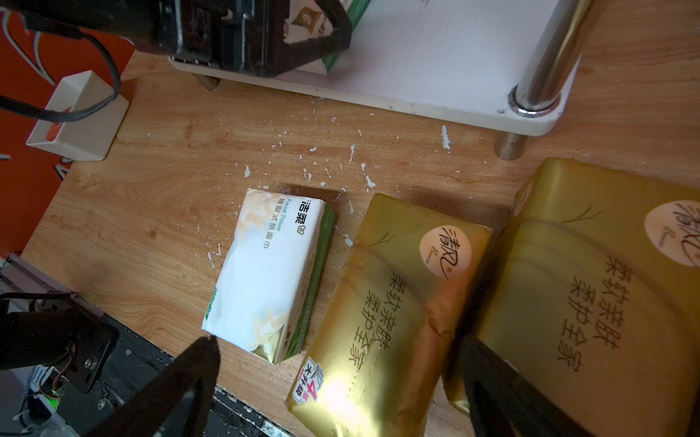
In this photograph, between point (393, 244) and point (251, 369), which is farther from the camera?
point (251, 369)

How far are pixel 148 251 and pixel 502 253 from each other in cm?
44.1

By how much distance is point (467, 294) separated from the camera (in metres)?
0.151

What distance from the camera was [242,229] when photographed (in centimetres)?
24.0

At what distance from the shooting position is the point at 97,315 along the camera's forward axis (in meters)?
0.358

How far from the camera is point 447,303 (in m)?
0.147

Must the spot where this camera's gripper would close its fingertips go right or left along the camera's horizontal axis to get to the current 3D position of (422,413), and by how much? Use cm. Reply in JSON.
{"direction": "right", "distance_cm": 4.5}

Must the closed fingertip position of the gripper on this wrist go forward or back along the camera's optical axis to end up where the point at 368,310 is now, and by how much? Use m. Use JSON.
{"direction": "forward", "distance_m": 0.061}

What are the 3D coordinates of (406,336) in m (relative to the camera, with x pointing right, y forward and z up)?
(0.038, 0.144, -0.068)

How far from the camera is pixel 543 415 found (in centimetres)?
6.2

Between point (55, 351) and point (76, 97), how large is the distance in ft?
1.451

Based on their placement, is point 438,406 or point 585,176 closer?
point 585,176

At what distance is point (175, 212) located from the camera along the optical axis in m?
0.367

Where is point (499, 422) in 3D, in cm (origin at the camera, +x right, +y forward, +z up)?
(5.2, 8.0, -6.4)

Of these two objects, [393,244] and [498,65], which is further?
[498,65]

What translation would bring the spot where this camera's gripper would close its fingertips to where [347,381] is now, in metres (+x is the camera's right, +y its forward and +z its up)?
(0.003, 0.053, -0.044)

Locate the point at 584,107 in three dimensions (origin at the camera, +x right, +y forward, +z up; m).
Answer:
(0.221, 0.223, 0.090)

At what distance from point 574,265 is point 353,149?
0.723 feet

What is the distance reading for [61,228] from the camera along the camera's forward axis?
463 millimetres

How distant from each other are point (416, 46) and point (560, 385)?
9.87 inches

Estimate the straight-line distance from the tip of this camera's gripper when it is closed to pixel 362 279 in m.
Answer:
0.072

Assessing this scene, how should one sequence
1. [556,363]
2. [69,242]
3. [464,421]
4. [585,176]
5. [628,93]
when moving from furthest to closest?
[69,242] > [628,93] > [464,421] > [585,176] > [556,363]

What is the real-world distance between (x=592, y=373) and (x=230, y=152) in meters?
0.412

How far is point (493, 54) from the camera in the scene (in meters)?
0.198

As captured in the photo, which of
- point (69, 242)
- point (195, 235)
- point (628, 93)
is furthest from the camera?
point (69, 242)

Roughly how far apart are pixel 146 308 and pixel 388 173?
35.6 centimetres

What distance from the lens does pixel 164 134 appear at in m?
0.441
